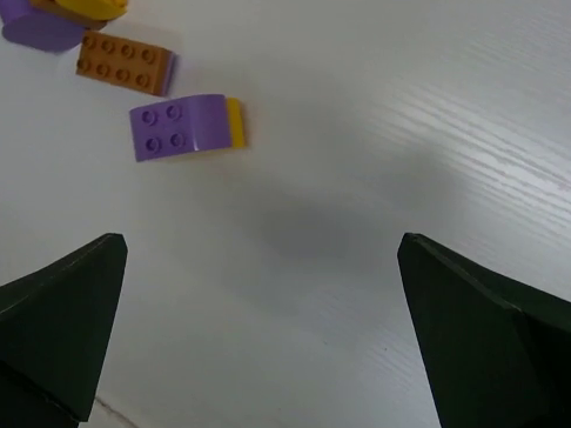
From the camera's viewpoint, would 'go right of the orange studded plastic brick @ 121,61' be a good hint for finding the purple lego @ 29,26?

no

Starting from the middle of the photo, should the arm slide right or left to touch the orange studded plastic brick @ 121,61?

left

Panning which way, right or left, would be sensible if you want the purple lego @ 29,26 centred in the shot?

left

